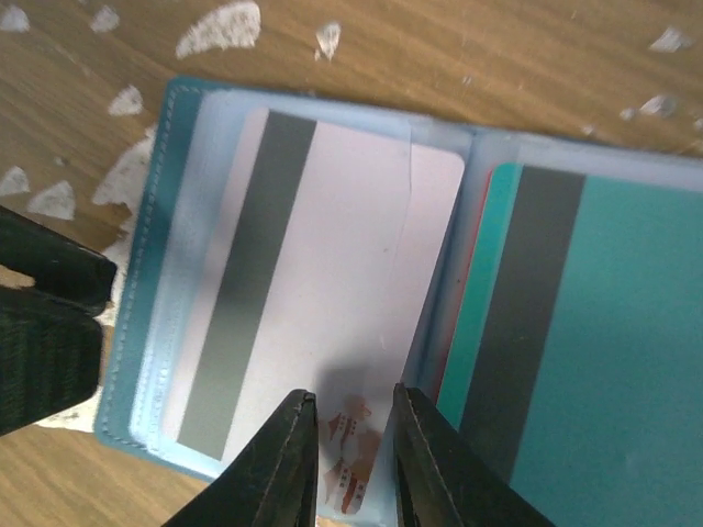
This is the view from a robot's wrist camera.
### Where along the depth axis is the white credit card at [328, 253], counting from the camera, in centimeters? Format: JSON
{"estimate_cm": 10.0}

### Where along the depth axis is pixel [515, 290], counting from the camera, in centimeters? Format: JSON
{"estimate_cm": 9.0}

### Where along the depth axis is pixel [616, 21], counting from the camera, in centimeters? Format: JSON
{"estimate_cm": 10.0}

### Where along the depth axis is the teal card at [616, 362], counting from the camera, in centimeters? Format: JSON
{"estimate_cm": 8.5}

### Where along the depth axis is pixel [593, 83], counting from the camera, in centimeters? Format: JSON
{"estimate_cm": 10.1}

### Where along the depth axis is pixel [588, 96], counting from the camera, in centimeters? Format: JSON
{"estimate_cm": 10.1}

